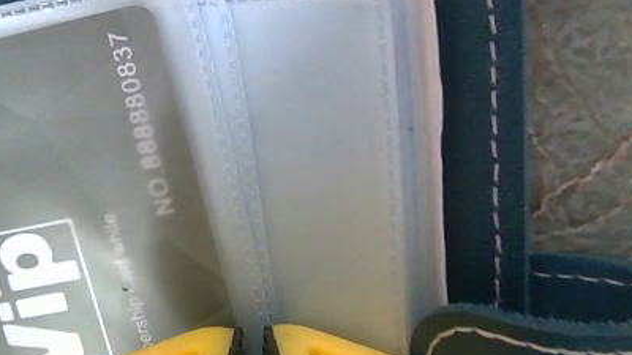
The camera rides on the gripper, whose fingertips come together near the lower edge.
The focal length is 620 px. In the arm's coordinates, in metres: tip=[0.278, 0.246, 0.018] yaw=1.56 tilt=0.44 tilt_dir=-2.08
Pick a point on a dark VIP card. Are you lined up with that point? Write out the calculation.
Dark VIP card: pixel (21, 179)
Going straight down, the gripper lands at: (256, 349)
Gap right in the picture ≈ -0.034 m
Gap up in the picture ≈ 0.026 m
Picture right, in the arm's axes = (cos(yaw), sin(yaw)) = (cos(1.56), sin(1.56)) = (0.011, 1.000)
Picture up, in the arm's axes = (-sin(yaw), cos(yaw)) = (-1.000, 0.011)
Move = gap right · picture right + gap up · picture up = -0.034 · (0.011, 1.000) + 0.026 · (-1.000, 0.011) = (-0.026, -0.034) m
Target = tip + move = (0.278, 0.246) + (-0.026, -0.034) = (0.252, 0.212) m
Distance to move = √((-0.026)² + (-0.034)²) = 0.043 m
Lined up (within 0.02 m)? 0.043 ≥ 0.02, so no
